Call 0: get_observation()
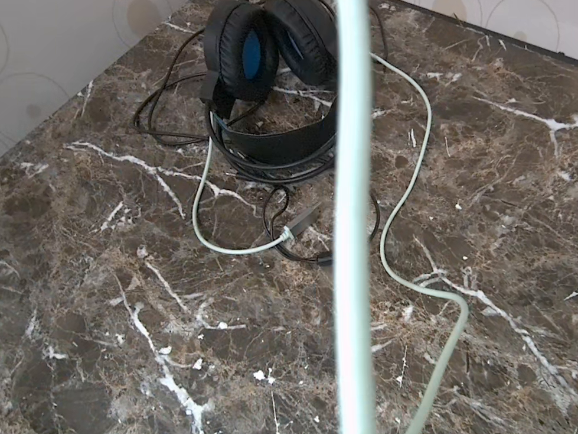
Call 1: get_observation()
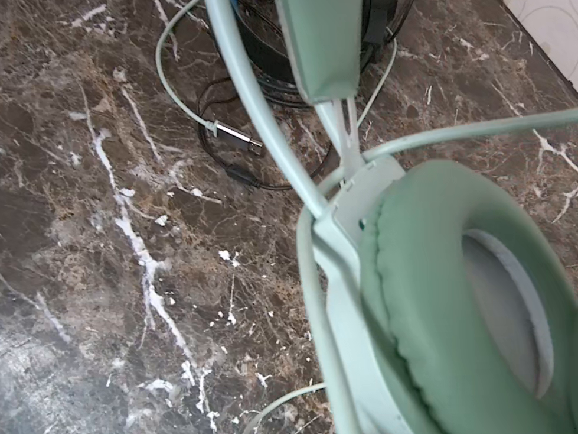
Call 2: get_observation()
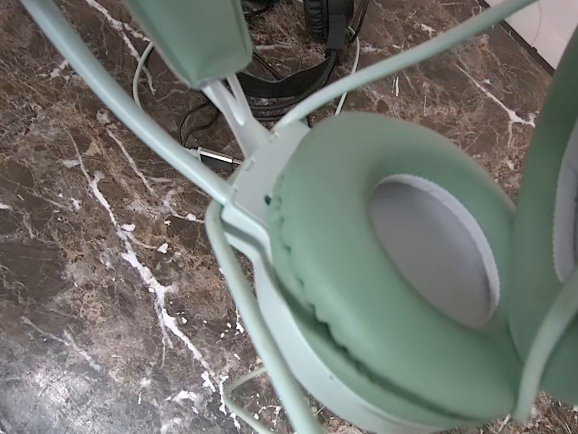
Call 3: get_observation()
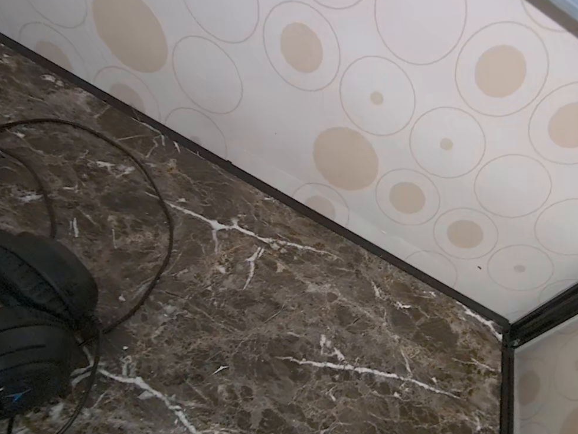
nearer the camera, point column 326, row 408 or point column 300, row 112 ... point column 326, row 408
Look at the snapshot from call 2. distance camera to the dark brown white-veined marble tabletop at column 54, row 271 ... 42.8 cm
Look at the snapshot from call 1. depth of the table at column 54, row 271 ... 38.1 cm
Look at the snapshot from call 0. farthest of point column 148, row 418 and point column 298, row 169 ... point column 298, row 169
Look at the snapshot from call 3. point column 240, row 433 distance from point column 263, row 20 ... 46.1 cm
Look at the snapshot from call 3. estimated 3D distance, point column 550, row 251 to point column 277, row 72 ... 47.2 cm
